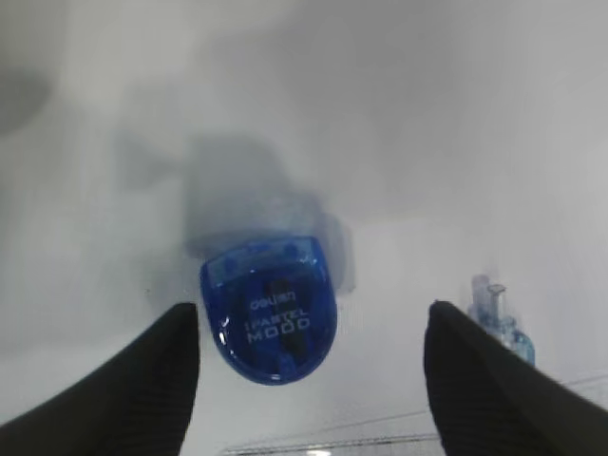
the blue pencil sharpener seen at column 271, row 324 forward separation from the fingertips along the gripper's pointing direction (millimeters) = 7
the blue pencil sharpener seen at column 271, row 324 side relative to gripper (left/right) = left
